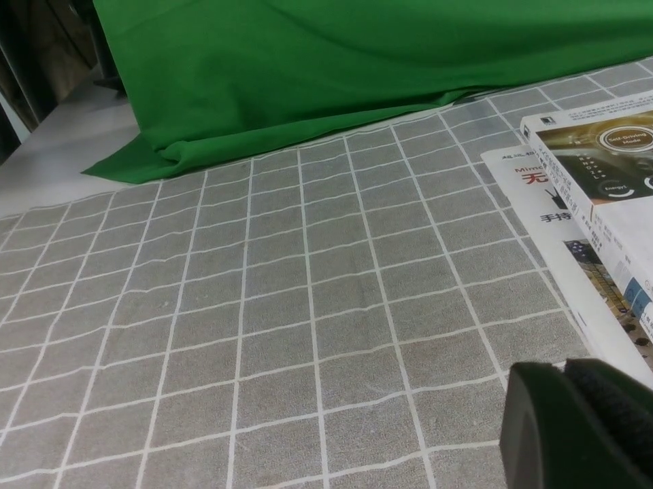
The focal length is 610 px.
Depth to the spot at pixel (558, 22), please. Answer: ~59.5 centimetres
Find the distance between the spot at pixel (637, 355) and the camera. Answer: ~29.9 centimetres
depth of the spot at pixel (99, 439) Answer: ~34.3 centimetres
